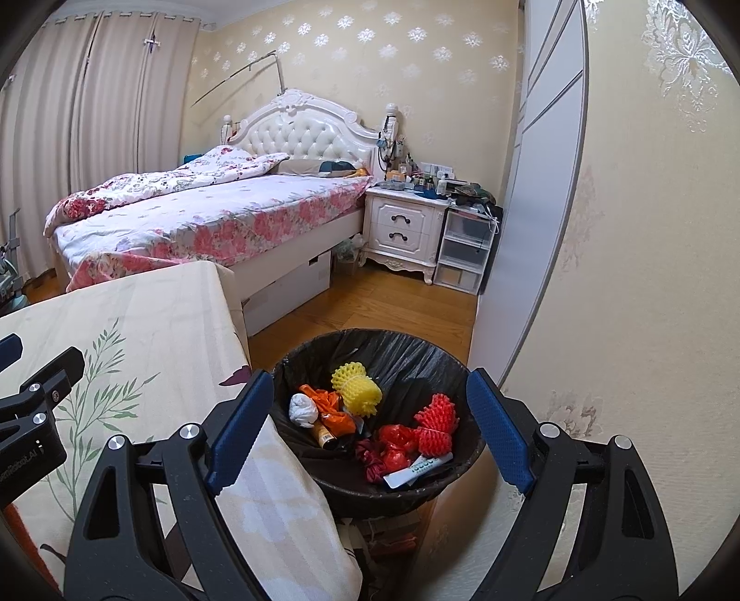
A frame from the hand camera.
distance camera pixel [443, 151]
In cm, please.
=> 188
distance camera pixel [385, 387]
In cm, please.
=> 39
distance camera pixel [331, 64]
In cm, please.
=> 182
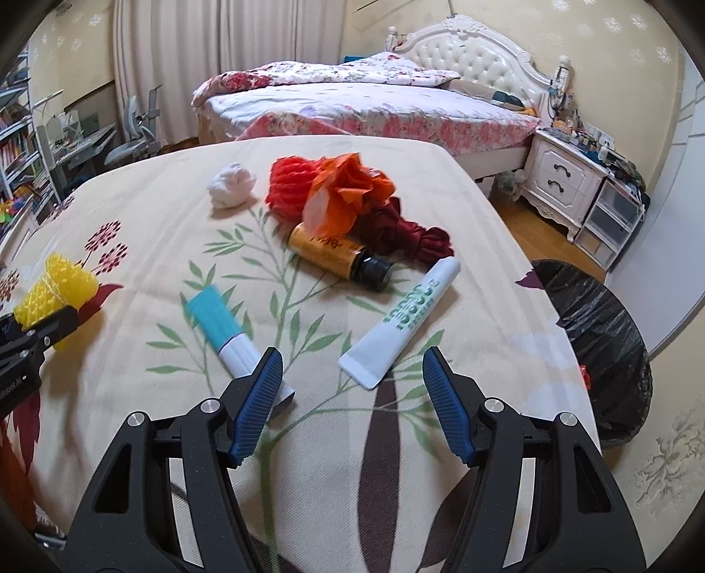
distance camera pixel [476, 299]
In cm, please.
=> 17
distance camera pixel [425, 414]
In cm, please.
=> 12
distance camera pixel [270, 271]
In cm, please.
=> 18
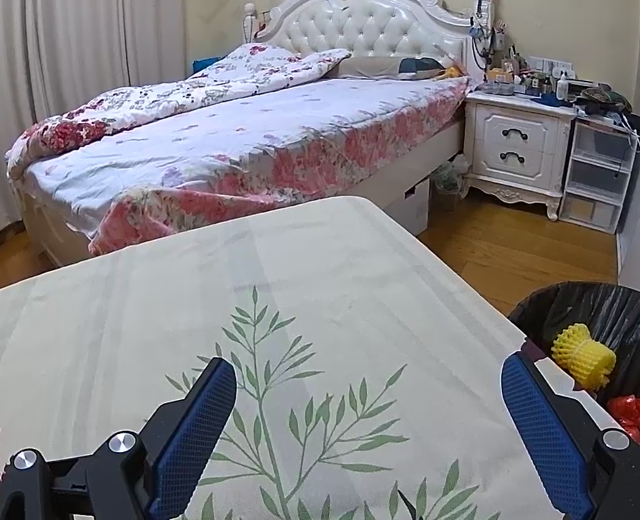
distance camera pixel [591, 97]
In cm, please.
=> 132
distance camera pixel [608, 373]
In cm, please.
=> 31
distance camera pixel [59, 94]
In cm, please.
=> 212
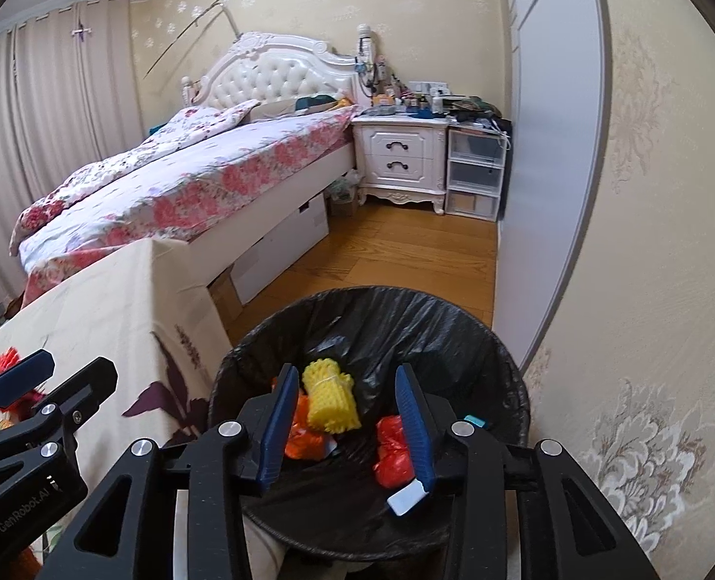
distance camera pixel [152, 336]
In cm, please.
=> 20
distance camera pixel [294, 199]
In cm, please.
=> 127
distance camera pixel [242, 304]
In cm, please.
=> 118
